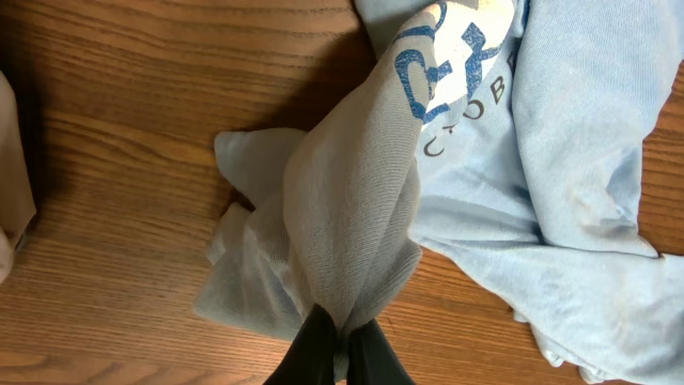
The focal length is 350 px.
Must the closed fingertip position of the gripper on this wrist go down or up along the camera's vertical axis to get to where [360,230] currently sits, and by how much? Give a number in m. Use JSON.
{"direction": "up", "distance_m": 0.024}

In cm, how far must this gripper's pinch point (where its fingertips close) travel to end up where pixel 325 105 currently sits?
14.3

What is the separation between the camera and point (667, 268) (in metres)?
0.29

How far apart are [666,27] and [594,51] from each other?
0.141 feet

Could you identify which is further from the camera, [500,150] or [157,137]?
[500,150]

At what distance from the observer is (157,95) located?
0.19 metres

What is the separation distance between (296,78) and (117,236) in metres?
0.14

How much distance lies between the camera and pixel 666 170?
269mm

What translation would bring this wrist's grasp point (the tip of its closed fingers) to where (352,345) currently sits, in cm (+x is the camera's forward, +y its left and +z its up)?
(-2.6, -0.3, 0.3)

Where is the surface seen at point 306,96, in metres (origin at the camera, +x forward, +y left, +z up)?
(0.206, 0.022, 0.057)

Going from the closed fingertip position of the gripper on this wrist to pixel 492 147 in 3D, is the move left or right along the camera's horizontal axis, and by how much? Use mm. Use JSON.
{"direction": "right", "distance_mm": 100}

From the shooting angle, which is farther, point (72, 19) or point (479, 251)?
point (479, 251)

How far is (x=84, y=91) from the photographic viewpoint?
0.18m

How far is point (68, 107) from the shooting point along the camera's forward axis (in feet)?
0.61

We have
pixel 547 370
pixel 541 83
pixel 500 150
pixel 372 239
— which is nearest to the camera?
pixel 372 239

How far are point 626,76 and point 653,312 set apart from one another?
216 mm

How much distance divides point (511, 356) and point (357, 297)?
27.8cm

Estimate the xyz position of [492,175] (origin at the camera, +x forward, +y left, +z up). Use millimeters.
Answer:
(239, -103, 12)

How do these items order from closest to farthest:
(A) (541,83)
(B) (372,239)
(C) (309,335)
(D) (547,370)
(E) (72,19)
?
(C) (309,335) < (B) (372,239) < (E) (72,19) < (A) (541,83) < (D) (547,370)

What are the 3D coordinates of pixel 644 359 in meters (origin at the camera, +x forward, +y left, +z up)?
(0.299, -0.263, -0.145)

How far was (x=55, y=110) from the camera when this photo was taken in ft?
0.61

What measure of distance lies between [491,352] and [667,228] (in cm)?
17.9

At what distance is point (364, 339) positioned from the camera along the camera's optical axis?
0.07 m

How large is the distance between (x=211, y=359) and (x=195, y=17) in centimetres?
22.3

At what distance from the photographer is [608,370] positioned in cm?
29.0

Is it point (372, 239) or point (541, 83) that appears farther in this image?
point (541, 83)

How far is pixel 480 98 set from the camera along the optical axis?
0.21 metres
